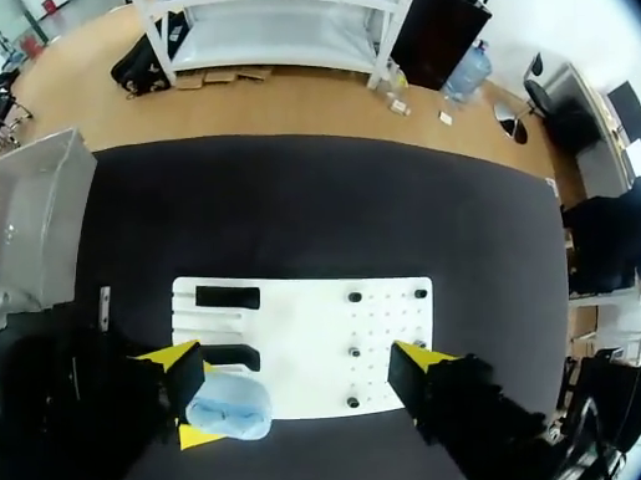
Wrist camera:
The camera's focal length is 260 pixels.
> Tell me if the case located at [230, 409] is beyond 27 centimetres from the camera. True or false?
false
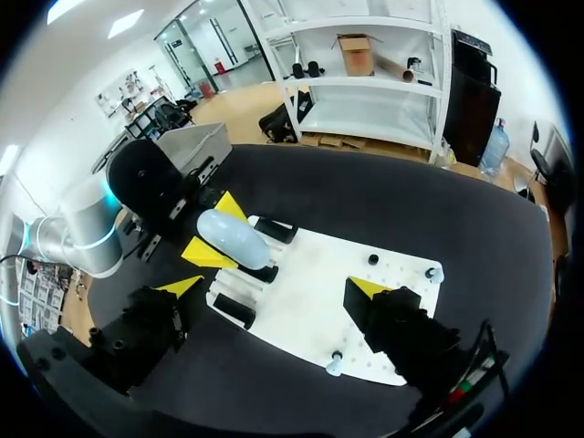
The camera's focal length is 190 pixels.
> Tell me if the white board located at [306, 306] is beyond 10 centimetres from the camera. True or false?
true
